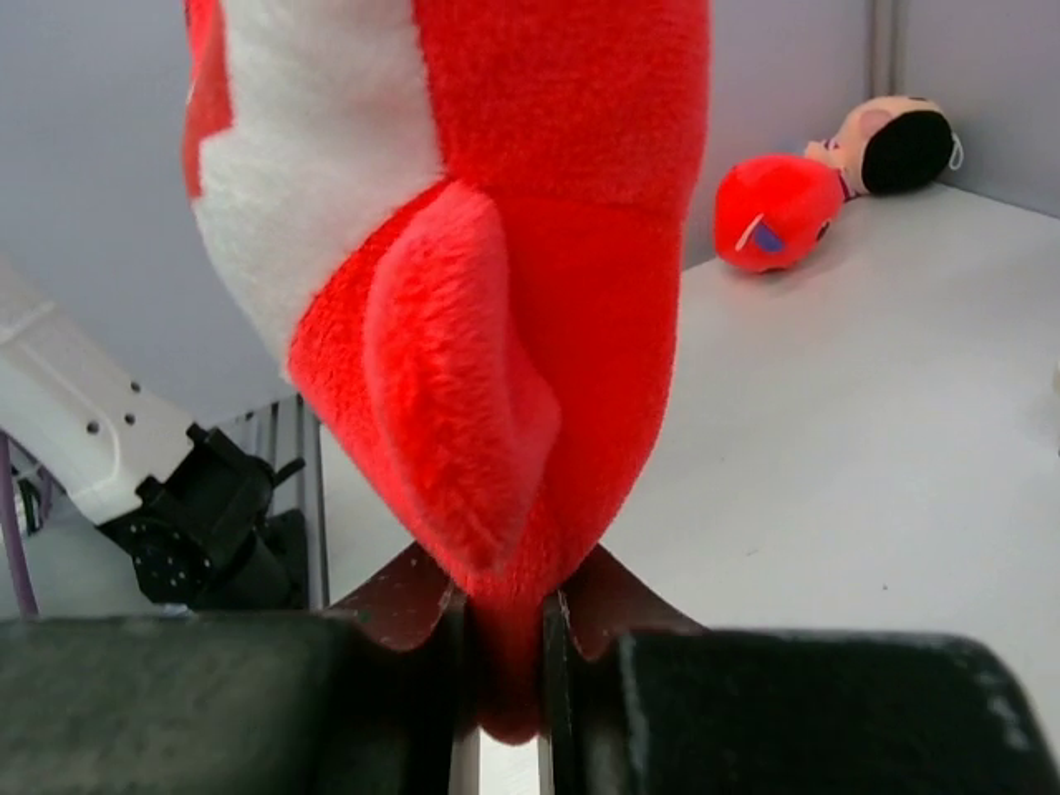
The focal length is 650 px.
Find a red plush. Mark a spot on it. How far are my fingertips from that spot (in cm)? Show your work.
Where the fingertips would meet: at (513, 491), depth ≈ 14.9 cm
Red plush: at (779, 202), depth ≈ 57.5 cm
Forward = object depth − fingertip depth = 57.5 − 14.9 = 42.6 cm
Right of the fingertips ≈ 22.6 cm
Down from the fingertips ≈ -19.8 cm
Total distance = √(forward² + right² + down²) = √(42.6² + 22.6² + (-19.8)²) = 52.1 cm
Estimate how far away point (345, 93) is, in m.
0.07
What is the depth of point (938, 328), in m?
0.51
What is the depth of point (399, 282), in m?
0.07
